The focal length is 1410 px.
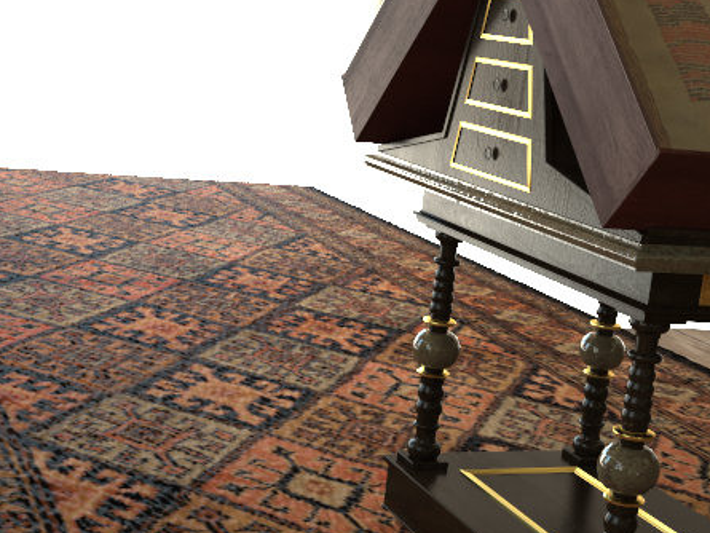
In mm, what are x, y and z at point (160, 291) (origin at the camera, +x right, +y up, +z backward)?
(-1052, -133, -7693)

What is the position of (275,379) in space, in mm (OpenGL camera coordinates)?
(-347, -490, -6198)

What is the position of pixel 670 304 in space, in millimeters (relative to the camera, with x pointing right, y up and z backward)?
(763, -90, -3398)

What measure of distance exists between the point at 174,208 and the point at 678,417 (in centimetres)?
530

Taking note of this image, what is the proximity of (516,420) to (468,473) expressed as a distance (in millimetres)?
1380

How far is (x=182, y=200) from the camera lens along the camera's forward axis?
1110cm

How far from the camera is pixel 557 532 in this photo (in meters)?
4.17

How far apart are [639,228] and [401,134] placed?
4.87ft

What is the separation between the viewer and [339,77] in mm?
21509

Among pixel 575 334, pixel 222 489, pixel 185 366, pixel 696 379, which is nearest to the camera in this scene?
pixel 222 489

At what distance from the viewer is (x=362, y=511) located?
15.3 ft

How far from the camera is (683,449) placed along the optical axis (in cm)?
581

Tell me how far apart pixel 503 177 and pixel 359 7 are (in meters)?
17.4

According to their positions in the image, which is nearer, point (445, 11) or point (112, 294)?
point (445, 11)

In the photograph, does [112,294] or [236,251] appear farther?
[236,251]

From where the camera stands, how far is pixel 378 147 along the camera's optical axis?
459cm

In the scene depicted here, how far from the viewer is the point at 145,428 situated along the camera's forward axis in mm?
5305

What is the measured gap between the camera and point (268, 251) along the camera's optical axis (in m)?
9.26

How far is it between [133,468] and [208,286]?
125 inches

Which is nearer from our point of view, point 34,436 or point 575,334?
point 34,436

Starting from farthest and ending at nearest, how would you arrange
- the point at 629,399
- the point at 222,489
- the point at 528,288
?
the point at 528,288 → the point at 222,489 → the point at 629,399

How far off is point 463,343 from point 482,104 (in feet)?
11.2

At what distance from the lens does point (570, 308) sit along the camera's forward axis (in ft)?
27.8
